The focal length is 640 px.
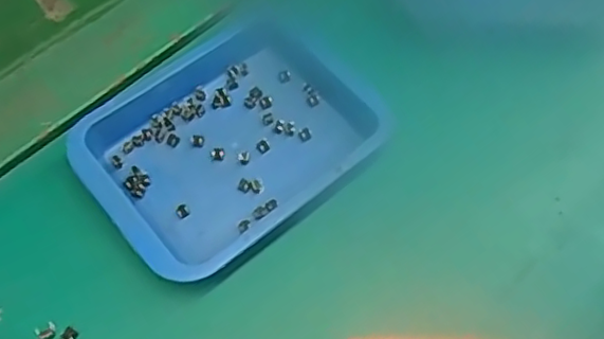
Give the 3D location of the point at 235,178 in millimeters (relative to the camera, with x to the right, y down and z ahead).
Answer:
(-38, 5, 359)

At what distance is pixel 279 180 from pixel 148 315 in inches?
3.94

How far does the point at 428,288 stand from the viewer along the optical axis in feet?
1.155

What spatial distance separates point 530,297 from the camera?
0.341 m

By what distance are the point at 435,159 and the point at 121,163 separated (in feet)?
0.602

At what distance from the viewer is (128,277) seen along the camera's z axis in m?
0.339

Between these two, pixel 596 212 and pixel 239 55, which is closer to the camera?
pixel 596 212

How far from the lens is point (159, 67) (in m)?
0.392

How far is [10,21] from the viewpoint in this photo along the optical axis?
41.6 cm

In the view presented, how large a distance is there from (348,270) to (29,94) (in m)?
0.216

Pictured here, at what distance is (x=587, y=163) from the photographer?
0.374 metres

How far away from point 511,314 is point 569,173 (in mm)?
92

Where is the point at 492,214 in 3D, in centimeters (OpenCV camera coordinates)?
(10.8, 2.6, 35.8)

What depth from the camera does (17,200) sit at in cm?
35.9

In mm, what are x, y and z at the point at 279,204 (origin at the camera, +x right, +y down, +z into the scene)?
(-12, 19, 345)

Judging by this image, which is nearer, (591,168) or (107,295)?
(107,295)

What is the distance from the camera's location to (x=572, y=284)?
1.104 feet

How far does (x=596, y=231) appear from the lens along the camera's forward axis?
348 millimetres

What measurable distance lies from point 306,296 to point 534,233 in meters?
0.132

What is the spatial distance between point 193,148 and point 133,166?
0.114 feet

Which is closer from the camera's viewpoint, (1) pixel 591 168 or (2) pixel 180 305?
(2) pixel 180 305
